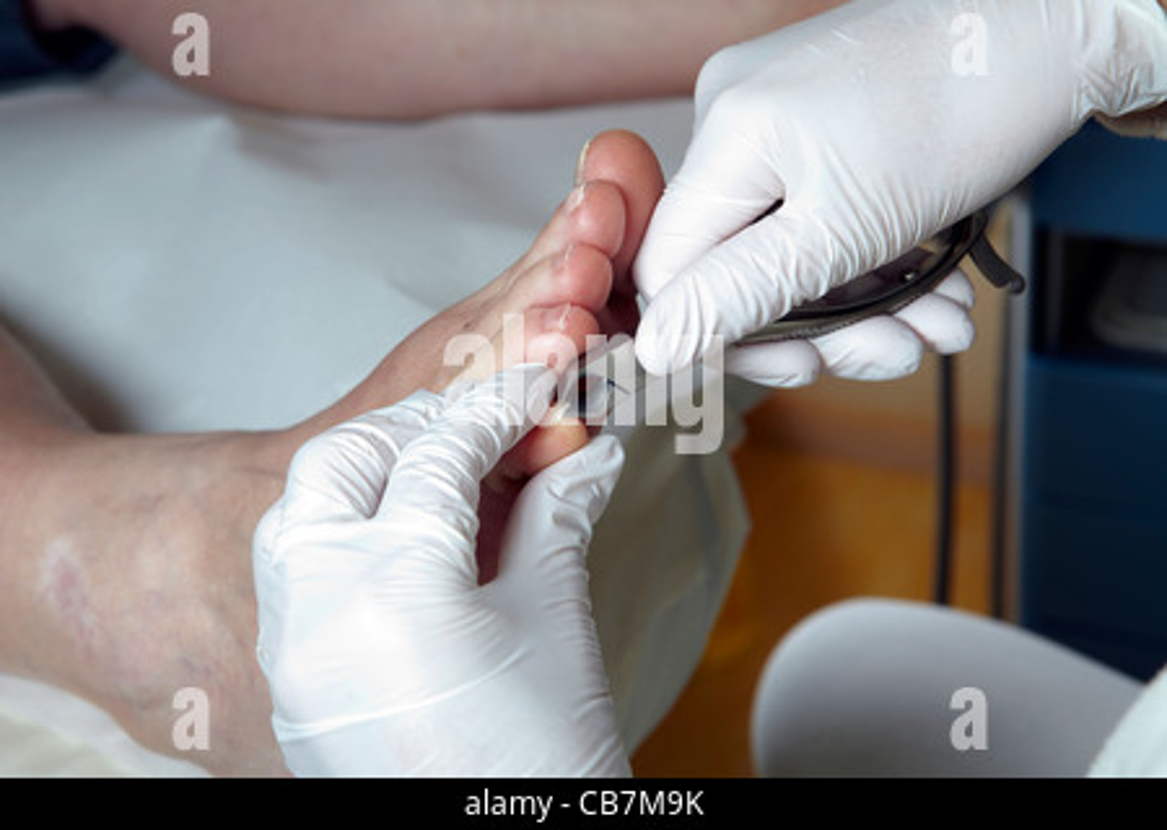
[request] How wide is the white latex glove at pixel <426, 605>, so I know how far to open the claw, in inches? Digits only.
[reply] 3.8
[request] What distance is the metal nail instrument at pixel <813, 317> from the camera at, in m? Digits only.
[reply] 0.596
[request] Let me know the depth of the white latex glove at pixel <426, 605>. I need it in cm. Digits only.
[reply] 49.4
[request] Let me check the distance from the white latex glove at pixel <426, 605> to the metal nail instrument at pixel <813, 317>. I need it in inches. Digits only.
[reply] 6.6
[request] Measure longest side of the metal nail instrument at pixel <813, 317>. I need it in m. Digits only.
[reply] 0.136
